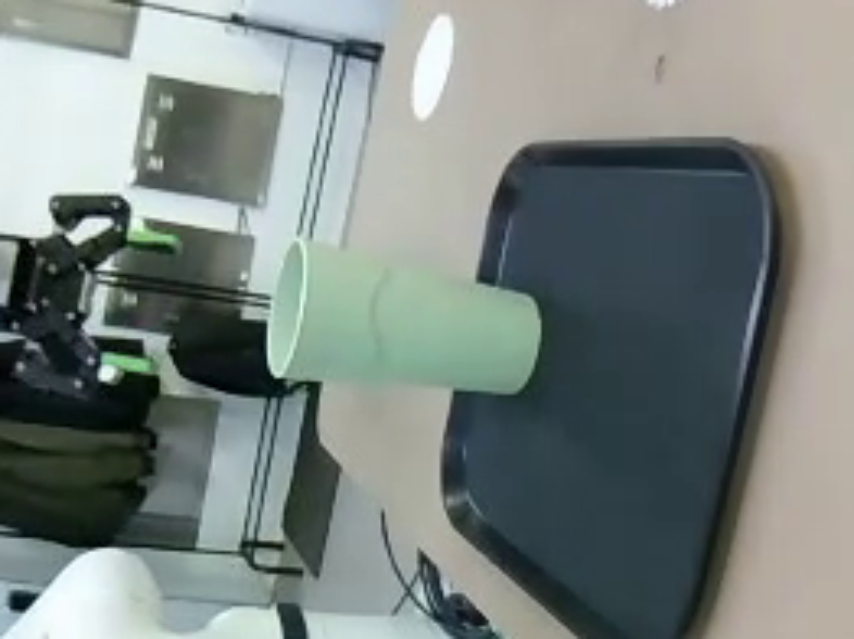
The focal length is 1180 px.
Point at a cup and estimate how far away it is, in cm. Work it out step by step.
Position in the image: (363, 317)
Edges: (274, 307), (539, 336)
Size in the image = sqrt((539 - 274)^2 + (336 - 307)^2) = 267 px
Physical size ≈ 16.9 cm
Distance = focal length * physical size / size in the image = 1180 * 16.9 / 267 = 74.7 cm
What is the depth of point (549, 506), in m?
0.700
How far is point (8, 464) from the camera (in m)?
4.094
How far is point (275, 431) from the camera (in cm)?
468.1
